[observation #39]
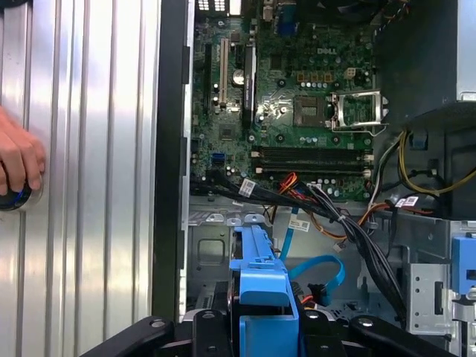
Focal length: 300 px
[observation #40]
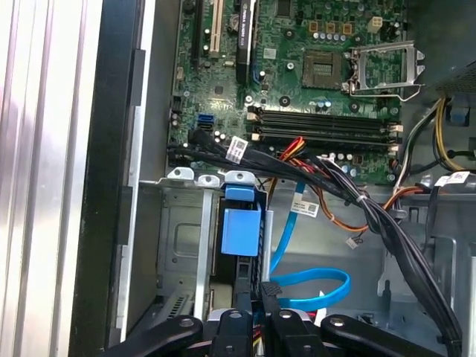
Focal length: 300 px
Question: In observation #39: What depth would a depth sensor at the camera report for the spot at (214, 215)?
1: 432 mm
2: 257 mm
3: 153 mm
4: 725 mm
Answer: 2

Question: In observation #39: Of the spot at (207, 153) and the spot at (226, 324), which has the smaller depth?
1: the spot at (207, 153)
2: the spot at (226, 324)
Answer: 2

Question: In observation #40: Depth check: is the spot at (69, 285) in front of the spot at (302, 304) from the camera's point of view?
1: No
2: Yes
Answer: 1

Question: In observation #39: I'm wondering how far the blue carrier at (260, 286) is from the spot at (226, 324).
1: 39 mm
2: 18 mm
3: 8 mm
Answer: 2

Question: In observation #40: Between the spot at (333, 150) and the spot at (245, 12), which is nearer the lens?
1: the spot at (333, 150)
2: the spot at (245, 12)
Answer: 2

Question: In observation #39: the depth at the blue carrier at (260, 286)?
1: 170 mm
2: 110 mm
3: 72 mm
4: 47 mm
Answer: 2

